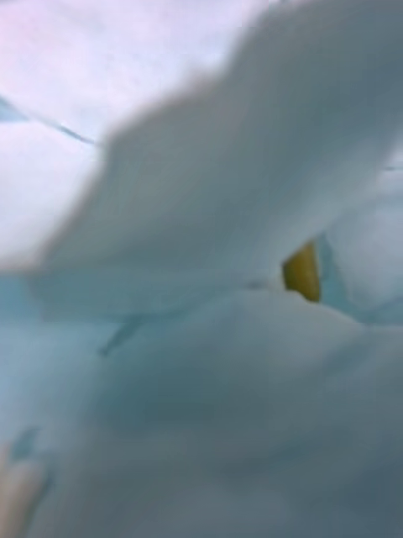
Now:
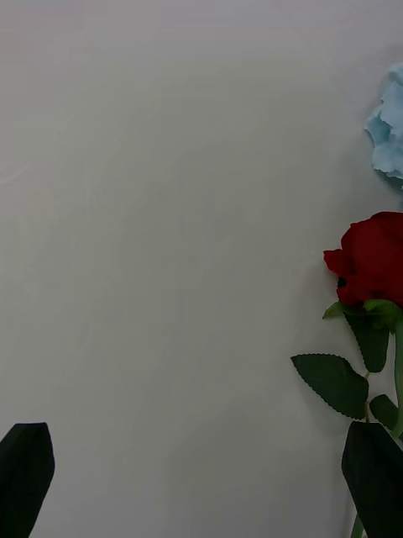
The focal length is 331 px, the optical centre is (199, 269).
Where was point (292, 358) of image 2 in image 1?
out of view
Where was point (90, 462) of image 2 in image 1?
out of view
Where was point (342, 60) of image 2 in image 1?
out of view
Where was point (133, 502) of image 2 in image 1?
out of view
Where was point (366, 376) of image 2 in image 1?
out of view
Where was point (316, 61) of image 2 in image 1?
out of view
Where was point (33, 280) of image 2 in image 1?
out of view
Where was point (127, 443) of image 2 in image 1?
out of view
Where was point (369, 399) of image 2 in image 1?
out of view
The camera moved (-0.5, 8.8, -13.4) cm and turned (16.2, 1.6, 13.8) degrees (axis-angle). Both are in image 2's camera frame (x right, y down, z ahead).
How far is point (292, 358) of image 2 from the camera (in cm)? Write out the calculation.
Match in image 1: out of view, so can't triangulate
Depth: about 22.6 cm
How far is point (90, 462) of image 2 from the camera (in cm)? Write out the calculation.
Match in image 1: out of view, so can't triangulate
Depth: about 21.0 cm
